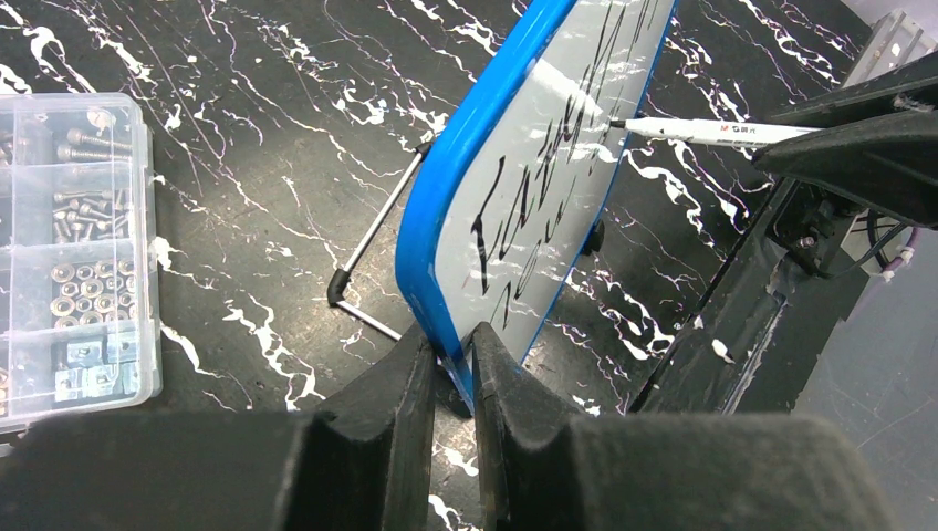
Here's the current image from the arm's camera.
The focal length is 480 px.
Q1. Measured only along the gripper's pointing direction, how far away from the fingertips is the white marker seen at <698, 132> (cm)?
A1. 9.9 centimetres along the approach axis.

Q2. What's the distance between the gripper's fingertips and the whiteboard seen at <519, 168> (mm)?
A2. About 61 millimetres.

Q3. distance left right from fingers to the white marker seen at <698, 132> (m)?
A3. Close to 0.108 metres to the right.

